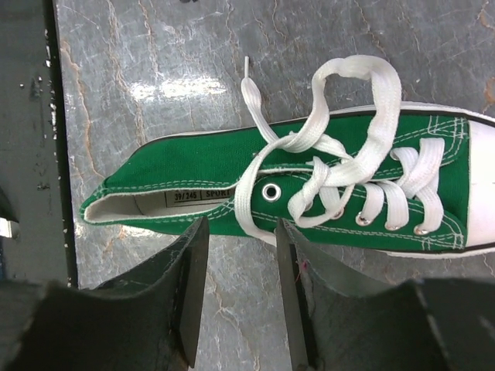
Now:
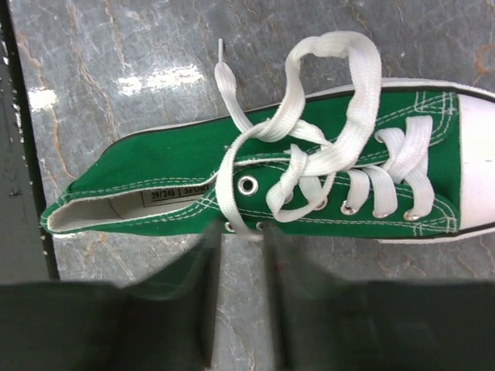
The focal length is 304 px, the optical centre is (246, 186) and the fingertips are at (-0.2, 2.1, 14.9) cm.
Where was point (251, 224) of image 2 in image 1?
[270, 229]
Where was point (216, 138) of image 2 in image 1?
[242, 146]
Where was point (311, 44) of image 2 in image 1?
[336, 65]
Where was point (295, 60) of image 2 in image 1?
[321, 79]
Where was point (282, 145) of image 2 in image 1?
[305, 157]
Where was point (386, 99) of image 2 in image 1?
[402, 120]
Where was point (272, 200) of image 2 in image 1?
[294, 207]
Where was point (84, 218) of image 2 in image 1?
[115, 212]
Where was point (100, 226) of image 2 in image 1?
[130, 221]
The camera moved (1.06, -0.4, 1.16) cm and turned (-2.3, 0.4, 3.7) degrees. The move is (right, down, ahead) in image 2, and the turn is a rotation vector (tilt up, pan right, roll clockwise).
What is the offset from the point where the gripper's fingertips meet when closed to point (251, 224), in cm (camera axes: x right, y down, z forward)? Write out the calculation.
In image 1: (270, 229)
Lens distortion: small
Corrected for the turn = (270, 229) rotated by (2.3, -0.4, -3.7) degrees = (270, 215)
Parallax in x = 270 − 251 = 19 px
Pixels from centre = 270 − 246 = 24 px
Depth = (focal length × move right − pixels from centre × move ahead) ÷ parallax = (304 × 1.06 − 24 × 1.16) ÷ 19 = (322.24 − 27.84) ÷ 19 = 294.4 ÷ 19 = 15.5 cm
Right of the camera = (x − centre x) × depth ÷ focal length = (251 − 246) × 15.5 ÷ 304 = 0.3 cm
Down from the camera = (y − centre y) × depth ÷ focal length = (224 − 186) × 15.5 ÷ 304 = 1.9 cm
Offset = (right, down, depth) − fingertips = (0.3, 1.9, 15.5) − (-0.2, 2.1, 14.9) = (0.5, -0.2, 0.6) cm
Would closing now pinch that exact spot? yes
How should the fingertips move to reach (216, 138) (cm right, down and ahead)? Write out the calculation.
In image 1: (242, 146)
Lens distortion: small
Corrected for the turn = (242, 146) rotated by (2.3, -0.4, -3.7) degrees = (237, 134)
Parallax in x = 237 − 216 = 21 px
Pixels from centre = 237 − 246 = -9 px
Depth = (focal length × move right − pixels from centre × move ahead) ÷ parallax = (304 × 1.06 − (-9) × 1.16) ÷ 21 = (322.24 − (-10.44)) ÷ 21 = 332.68 ÷ 21 = 15.8 cm
Right of the camera = (x − centre x) × depth ÷ focal length = (216 − 246) × 15.8 ÷ 304 = -1.6 cm
Down from the camera = (y − centre y) × depth ÷ focal length = (138 − 186) × 15.8 ÷ 304 = -2.5 cm
Offset = (right, down, depth) − fingertips = (-1.6, -2.5, 15.8) − (-0.2, 2.1, 14.9) = (-1.4, -4.6, 0.9) cm
Would closing now pinch that exact spot? no
